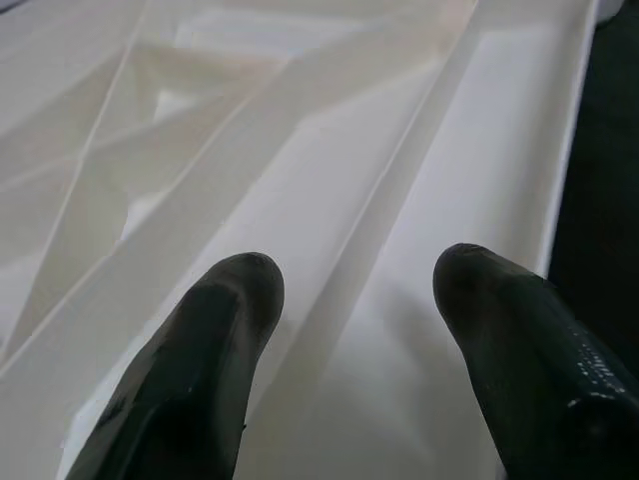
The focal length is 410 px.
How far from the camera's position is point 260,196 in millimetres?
180

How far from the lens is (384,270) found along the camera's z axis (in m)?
0.149

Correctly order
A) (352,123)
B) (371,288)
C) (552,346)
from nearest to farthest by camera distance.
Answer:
(552,346) < (371,288) < (352,123)

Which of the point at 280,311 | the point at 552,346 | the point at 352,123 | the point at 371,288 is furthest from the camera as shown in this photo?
the point at 352,123

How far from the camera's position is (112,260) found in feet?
0.446

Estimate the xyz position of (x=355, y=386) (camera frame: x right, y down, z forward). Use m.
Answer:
(0.009, 0.043, 0.120)

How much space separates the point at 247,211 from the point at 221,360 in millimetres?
119

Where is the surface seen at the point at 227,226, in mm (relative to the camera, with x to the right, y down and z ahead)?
(-40, -5, 171)

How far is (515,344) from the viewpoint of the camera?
0.067 m

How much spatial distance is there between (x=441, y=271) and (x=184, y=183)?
0.359 ft

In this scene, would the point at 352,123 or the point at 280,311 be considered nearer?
the point at 280,311

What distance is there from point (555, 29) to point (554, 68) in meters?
0.037

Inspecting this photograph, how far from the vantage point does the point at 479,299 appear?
80mm

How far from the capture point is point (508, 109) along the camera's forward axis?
0.586 ft

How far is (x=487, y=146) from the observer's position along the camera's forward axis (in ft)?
0.560

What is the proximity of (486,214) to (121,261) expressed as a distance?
133 millimetres

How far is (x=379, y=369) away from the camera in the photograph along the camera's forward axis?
12.2 cm

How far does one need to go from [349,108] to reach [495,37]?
8.6 centimetres

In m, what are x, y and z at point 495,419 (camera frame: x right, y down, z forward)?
(0.031, 0.032, 0.073)

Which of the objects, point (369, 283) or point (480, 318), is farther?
point (369, 283)

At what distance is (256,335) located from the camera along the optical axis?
77 mm

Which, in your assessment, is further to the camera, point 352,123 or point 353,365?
point 352,123

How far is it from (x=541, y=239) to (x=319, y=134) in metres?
0.110
